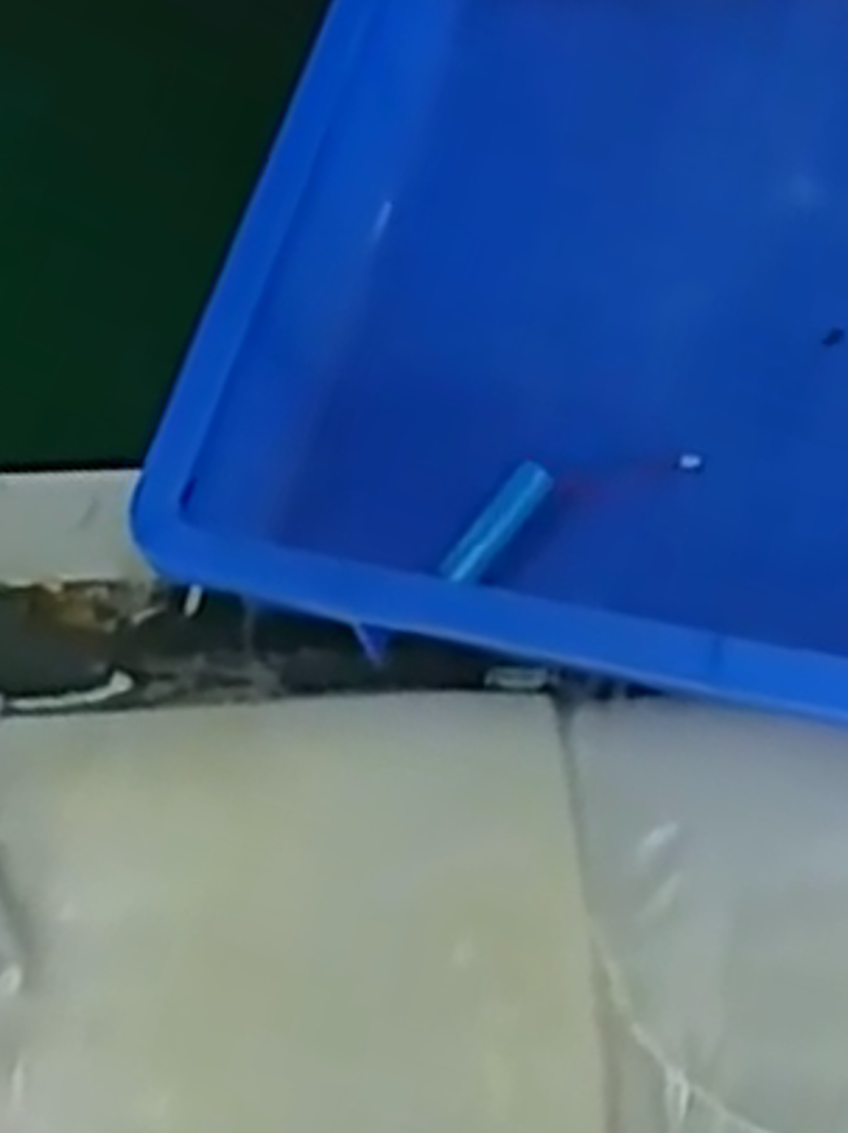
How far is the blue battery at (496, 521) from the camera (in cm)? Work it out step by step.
Edge pixels: (544, 466), (451, 583)
Physical size ≈ 5.0 cm
Apparent size = √((544 - 451)² + (583 - 466)²) = 149 px
Focal length ≈ 1860 px
Depth = focal length × physical size / apparent size = 1860 × 5.0 / 149 = 62.4 cm
